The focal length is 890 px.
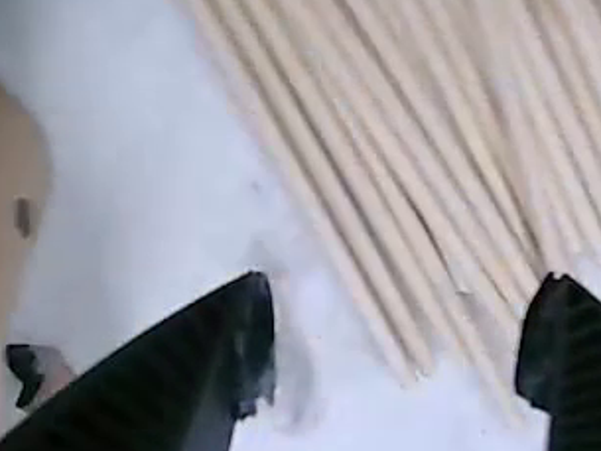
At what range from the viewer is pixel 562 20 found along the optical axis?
0.680 ft

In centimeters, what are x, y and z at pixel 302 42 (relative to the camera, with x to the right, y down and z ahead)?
(0.0, -4.4, 20.9)

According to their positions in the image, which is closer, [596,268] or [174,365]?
[174,365]

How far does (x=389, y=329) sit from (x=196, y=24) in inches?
3.71

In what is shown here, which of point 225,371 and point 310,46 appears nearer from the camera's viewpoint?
point 225,371

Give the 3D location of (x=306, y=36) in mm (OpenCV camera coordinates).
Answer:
(1, -45, 208)

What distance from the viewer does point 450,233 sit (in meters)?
0.227

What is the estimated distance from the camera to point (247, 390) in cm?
13.0

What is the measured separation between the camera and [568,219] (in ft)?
0.742

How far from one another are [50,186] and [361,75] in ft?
0.267

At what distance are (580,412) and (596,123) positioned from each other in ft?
0.426

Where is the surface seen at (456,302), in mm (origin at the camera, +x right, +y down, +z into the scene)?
(41, 20, 235)

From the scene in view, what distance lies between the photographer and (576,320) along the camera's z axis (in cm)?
12.2

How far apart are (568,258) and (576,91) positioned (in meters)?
0.044

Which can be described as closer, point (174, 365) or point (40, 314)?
point (174, 365)

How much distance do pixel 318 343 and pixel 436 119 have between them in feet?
0.228

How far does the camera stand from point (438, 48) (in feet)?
0.687

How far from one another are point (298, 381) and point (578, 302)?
0.425ft

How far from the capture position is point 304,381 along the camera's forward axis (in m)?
0.246

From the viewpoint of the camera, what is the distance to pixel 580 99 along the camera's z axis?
0.704 feet

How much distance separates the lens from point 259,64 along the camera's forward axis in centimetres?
21.0
